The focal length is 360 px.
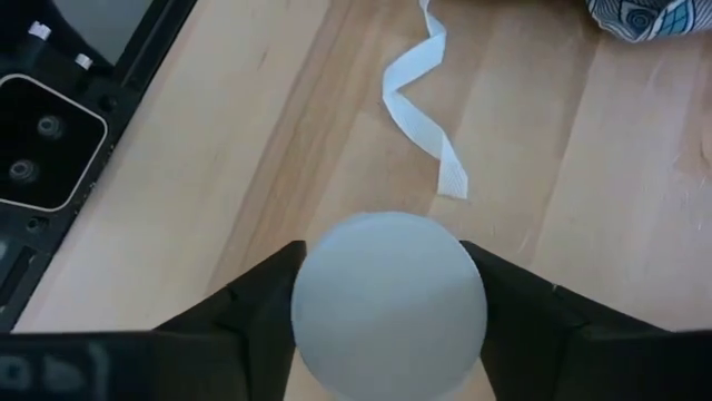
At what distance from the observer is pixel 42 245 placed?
149mm

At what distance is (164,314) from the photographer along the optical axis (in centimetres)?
14.5

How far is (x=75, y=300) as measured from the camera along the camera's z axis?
5.79 inches

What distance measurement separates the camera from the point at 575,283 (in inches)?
5.57

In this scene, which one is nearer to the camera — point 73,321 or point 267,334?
point 267,334

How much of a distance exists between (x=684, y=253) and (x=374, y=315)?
141mm

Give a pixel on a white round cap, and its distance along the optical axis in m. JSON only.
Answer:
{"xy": [388, 303], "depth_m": 0.081}

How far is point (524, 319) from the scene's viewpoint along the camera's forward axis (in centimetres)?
7.2

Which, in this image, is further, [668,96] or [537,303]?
[668,96]

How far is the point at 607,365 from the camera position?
2.07 inches

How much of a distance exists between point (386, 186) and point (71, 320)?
0.140 meters

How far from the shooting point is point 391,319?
80 mm

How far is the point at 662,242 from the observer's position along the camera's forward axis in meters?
0.143

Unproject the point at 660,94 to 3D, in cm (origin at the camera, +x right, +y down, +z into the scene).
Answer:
(13.2, -4.7, 15.4)

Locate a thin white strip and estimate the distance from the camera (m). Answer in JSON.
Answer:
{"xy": [413, 118], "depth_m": 0.156}

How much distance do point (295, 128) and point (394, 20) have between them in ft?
0.223

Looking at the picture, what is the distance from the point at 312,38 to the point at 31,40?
0.108 meters

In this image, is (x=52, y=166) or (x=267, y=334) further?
(x=52, y=166)

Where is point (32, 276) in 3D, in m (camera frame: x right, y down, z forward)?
(-0.134, 0.031, 0.148)
